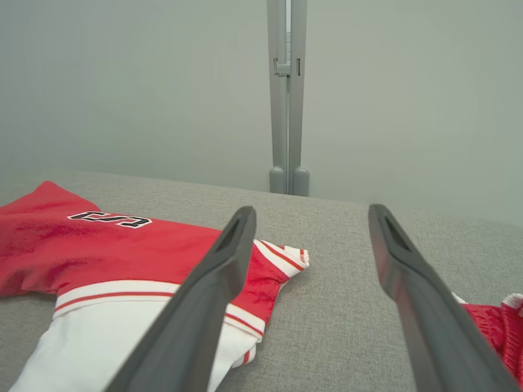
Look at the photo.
What is the depth value of the garment at <93, 256> (metres)?
Answer:
0.240
0.71m — is the point at <274, 202> closer than that to the camera?
Answer:
yes
Please determine how far apart the point at <336, 184> and the garment at <93, 256> are. Use metres.
Answer:
0.524
